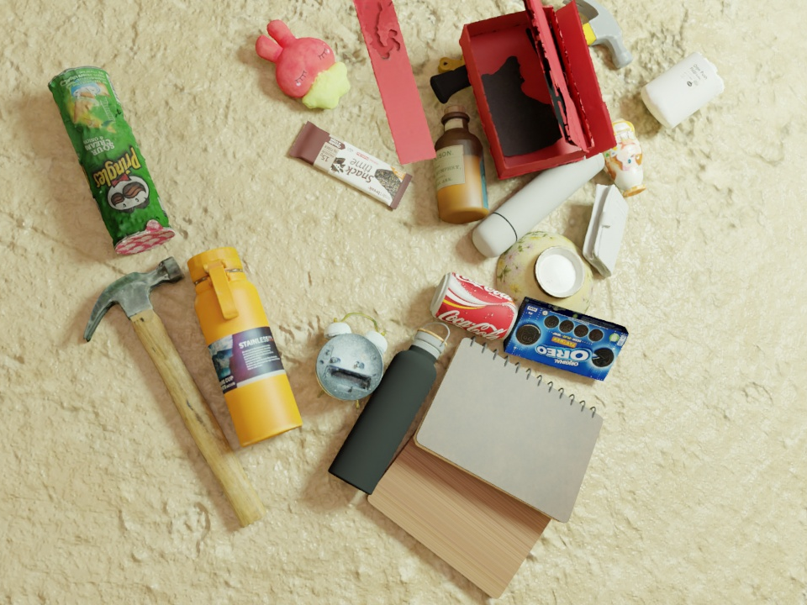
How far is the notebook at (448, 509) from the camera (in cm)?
98.9
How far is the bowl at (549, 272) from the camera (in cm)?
105.3
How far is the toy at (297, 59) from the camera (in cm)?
102.5
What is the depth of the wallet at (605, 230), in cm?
108.7
